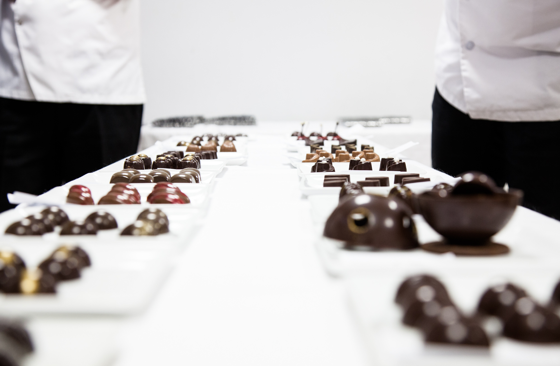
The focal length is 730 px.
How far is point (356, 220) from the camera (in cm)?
66.4
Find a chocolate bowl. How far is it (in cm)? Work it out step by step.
Location: (468, 220)
Edge pixels: (426, 221), (510, 217)
Span in pixels = sqrt((510 - 426)^2 + (221 - 217)^2) = 84 px
Real span ≈ 7.5 cm
Distance = focal length * real span / span in pixels = 730 * 7.5 / 84 = 65.2 cm
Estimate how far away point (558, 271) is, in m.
0.587
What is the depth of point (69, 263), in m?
0.574
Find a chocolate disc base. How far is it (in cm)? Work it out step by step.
Location: (466, 249)
Edge pixels: (420, 246), (508, 250)
Span in pixels = sqrt((508 - 420)^2 + (250 - 246)^2) = 88 px
Real span ≈ 8.0 cm
Distance = focal length * real span / span in pixels = 730 * 8.0 / 88 = 66.4 cm
